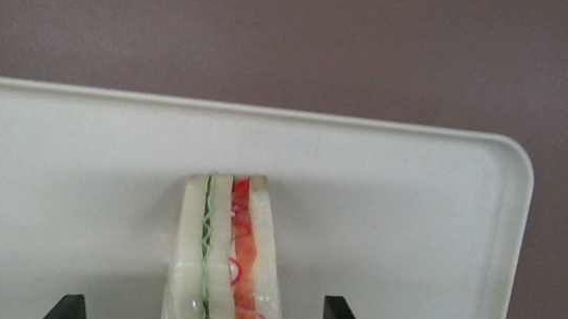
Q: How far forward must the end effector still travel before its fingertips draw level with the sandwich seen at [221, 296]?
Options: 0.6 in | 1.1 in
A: 0.6 in
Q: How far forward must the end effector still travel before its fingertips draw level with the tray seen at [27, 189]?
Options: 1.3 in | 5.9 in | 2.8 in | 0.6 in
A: 2.8 in
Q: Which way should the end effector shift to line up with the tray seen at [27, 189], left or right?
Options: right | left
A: left
